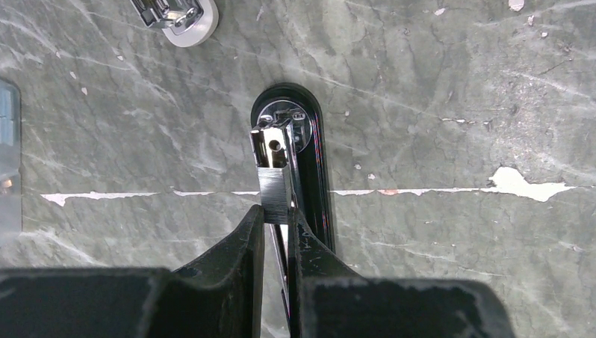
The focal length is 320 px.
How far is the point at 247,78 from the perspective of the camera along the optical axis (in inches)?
6.62

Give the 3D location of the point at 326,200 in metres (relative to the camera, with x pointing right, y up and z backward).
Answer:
(0.016, -0.017, -0.175)

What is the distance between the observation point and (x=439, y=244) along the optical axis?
0.18 m

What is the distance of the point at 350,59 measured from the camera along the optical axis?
15.4cm

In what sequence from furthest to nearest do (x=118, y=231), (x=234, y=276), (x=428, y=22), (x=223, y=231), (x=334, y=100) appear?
(x=118, y=231), (x=223, y=231), (x=334, y=100), (x=428, y=22), (x=234, y=276)

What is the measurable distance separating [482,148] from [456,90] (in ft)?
0.10

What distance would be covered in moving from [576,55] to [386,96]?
76 mm

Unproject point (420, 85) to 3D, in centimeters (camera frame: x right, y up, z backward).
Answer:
(5.7, 3.9, -15.2)

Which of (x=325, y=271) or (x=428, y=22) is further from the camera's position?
(x=428, y=22)

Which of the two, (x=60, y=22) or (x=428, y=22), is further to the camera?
(x=60, y=22)

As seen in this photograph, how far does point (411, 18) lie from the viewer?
143 millimetres

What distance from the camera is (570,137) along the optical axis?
146 mm

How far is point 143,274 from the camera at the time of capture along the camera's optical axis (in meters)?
0.03

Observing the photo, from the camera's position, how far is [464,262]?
0.18 metres

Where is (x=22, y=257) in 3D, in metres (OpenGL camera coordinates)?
(-0.234, -0.075, -0.265)

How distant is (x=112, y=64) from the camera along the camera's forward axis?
0.18m

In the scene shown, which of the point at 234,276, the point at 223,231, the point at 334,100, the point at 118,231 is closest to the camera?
the point at 234,276

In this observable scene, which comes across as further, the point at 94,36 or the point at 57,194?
the point at 57,194

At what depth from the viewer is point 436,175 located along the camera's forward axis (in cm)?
16.5

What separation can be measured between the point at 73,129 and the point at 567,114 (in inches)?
10.68

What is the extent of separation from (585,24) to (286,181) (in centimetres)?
13.5

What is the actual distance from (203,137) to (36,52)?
115mm
